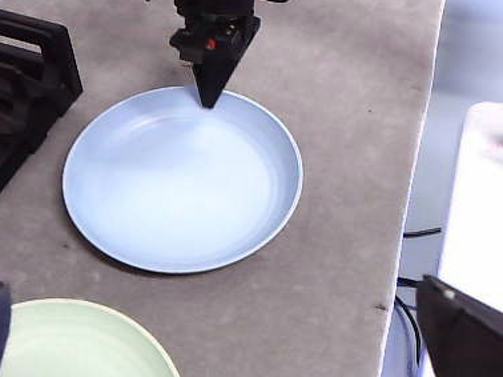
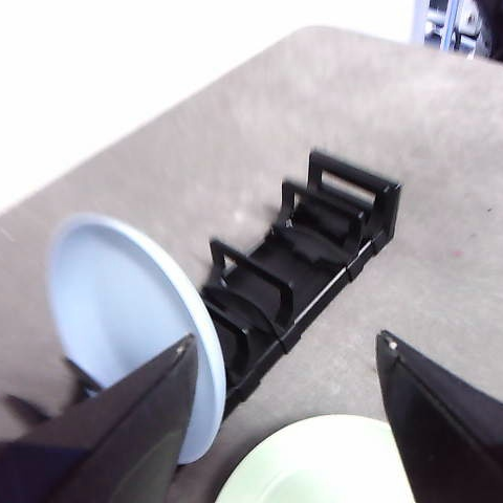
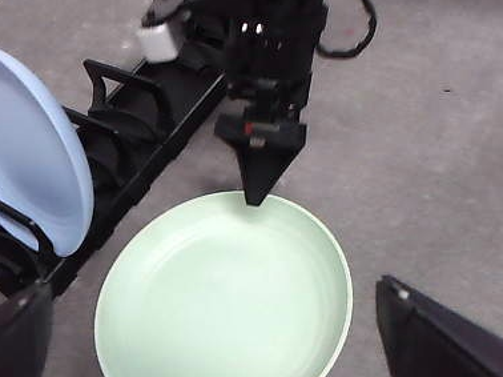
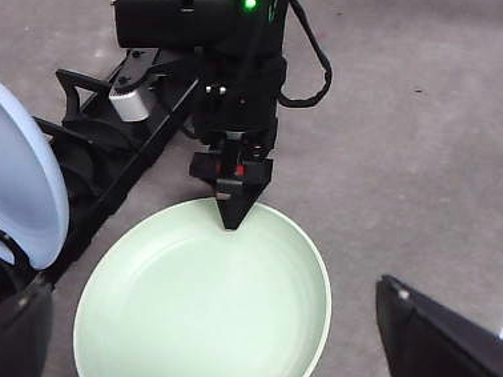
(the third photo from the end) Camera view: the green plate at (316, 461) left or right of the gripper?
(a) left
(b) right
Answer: b
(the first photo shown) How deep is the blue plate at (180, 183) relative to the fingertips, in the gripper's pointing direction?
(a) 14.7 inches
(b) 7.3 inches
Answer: a
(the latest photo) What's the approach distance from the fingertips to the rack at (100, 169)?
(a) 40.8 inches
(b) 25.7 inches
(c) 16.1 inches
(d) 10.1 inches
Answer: c
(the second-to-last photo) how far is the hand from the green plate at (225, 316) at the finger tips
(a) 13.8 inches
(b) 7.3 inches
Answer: a
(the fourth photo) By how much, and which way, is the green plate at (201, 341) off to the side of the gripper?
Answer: 0.4 inches to the left
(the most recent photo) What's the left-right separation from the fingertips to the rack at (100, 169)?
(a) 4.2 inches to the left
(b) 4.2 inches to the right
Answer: a
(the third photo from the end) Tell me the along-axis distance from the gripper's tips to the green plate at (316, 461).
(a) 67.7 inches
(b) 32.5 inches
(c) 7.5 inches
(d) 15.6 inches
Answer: c
